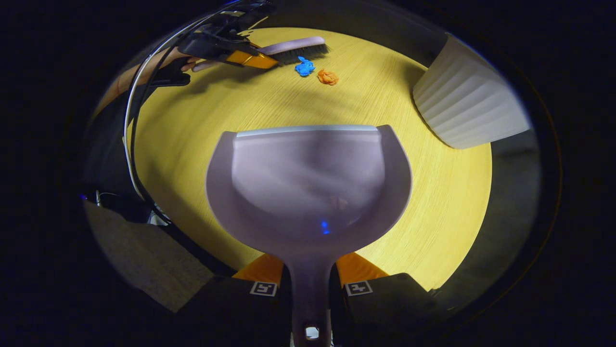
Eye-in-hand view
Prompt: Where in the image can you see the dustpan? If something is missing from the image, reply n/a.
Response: [308, 179]

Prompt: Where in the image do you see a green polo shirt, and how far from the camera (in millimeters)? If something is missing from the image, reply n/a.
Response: n/a

